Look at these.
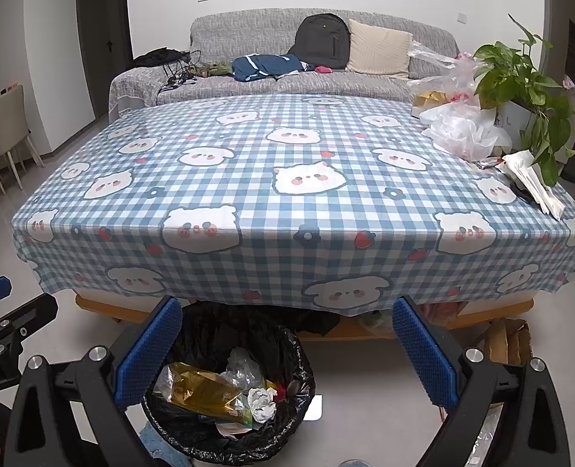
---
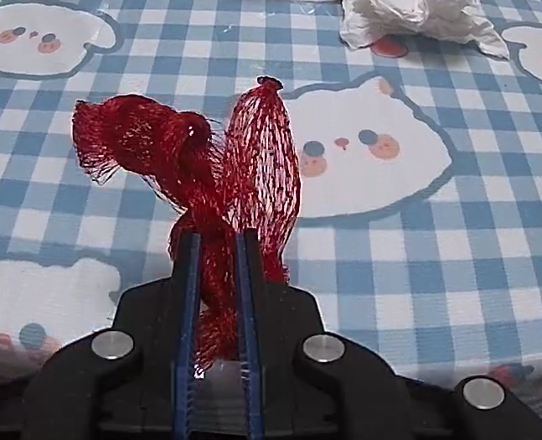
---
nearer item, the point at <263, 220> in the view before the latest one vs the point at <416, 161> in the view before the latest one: the point at <263, 220> in the view before the latest one
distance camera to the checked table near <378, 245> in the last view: 208mm
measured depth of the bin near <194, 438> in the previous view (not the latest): 298mm
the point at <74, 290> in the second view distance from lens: 188mm
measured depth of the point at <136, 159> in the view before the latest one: 432mm
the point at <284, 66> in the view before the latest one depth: 1244mm
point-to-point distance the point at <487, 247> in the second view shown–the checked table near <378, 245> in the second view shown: 50mm
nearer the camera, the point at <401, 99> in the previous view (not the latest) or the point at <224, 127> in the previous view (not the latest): the point at <224, 127> in the previous view (not the latest)
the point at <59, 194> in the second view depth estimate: 211mm
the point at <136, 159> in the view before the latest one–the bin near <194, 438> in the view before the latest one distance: 505mm
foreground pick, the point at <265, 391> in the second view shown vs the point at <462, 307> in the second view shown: the point at <265, 391> in the second view shown
